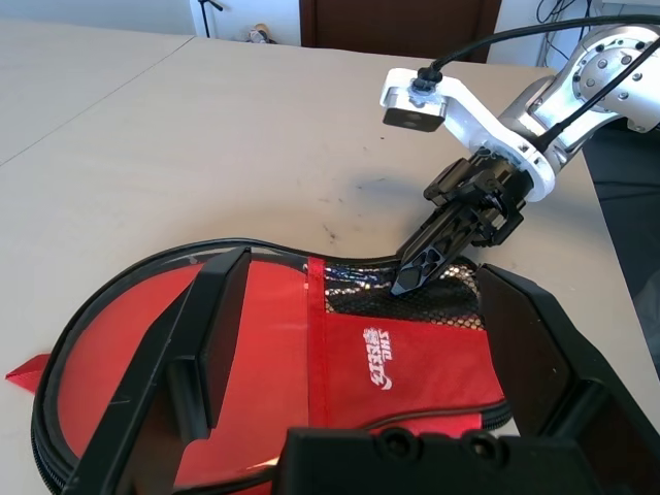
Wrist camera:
I want to know how far the surface at <320, 421> is from the camera. Give it in inches. Number only.
=> 9.2
the surface at <208, 301> further than 7 inches from cam
Return a boolean.
=> false
How far off is the surface at <436, 94> from the surface at <497, 139>? Give it in inches. Number only.
=> 2.2
Determine whether the surface at <497, 139> is positioned at a distance of less than 5 inches from the camera. Return a boolean.
=> false
how far apart the surface at <320, 421> and the surface at <498, 162>
Give it in inches. Number only.
=> 8.4
